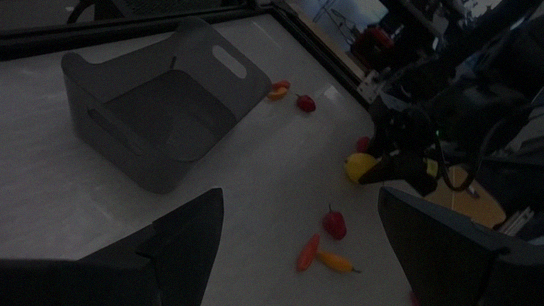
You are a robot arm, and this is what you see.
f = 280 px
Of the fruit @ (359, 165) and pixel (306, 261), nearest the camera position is pixel (306, 261).
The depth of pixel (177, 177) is 0.261 metres.
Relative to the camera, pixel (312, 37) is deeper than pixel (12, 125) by 0.470 metres.
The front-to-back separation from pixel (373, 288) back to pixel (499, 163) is 0.225 metres.
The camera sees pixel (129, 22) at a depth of 0.379 metres.
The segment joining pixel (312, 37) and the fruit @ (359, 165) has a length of 0.423 metres.
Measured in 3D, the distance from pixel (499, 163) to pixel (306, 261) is 0.540 metres.
